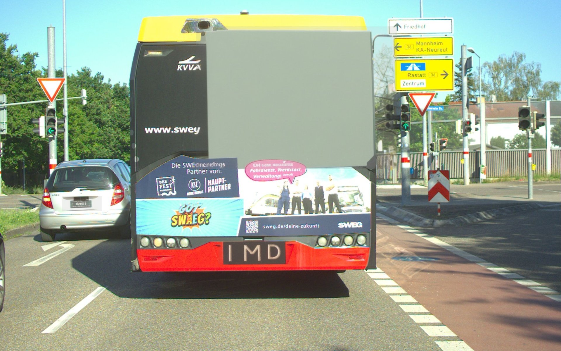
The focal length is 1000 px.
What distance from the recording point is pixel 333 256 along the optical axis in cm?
1013

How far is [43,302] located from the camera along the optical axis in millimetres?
11081

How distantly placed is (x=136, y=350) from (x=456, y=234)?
13.2 m

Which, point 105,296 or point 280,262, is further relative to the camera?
point 105,296

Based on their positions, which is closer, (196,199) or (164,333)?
(164,333)

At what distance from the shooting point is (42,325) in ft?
30.6

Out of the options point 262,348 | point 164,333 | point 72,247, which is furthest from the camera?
point 72,247

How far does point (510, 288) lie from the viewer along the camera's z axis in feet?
39.7

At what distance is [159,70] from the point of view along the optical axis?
10.0 metres

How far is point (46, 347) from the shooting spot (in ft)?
27.2

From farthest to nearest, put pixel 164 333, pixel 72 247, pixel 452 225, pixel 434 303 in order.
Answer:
1. pixel 452 225
2. pixel 72 247
3. pixel 434 303
4. pixel 164 333

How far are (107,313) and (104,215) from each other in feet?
29.1

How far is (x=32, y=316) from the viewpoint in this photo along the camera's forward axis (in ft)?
32.6

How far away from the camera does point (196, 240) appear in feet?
33.0

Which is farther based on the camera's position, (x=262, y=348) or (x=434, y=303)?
(x=434, y=303)

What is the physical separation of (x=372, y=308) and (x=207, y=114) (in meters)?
2.65

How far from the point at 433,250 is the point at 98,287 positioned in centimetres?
681

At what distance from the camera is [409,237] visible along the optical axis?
1985cm

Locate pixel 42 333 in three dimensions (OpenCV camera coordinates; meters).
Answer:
(-2.12, 1.44, 9.00)

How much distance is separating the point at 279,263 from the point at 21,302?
304 cm

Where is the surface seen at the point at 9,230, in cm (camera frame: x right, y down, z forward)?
(-538, 116, 2001)

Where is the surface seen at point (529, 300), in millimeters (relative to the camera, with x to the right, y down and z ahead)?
(2769, 1411, 11059)

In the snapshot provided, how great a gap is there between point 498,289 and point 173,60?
487cm
